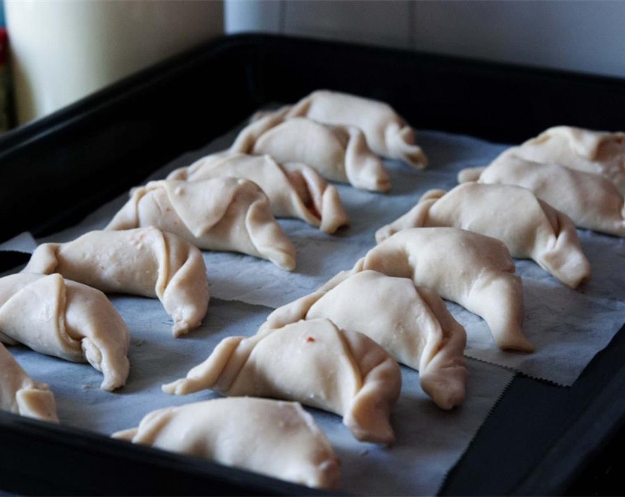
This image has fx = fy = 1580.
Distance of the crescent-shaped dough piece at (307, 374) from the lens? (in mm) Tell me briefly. Estimated at 704 mm.
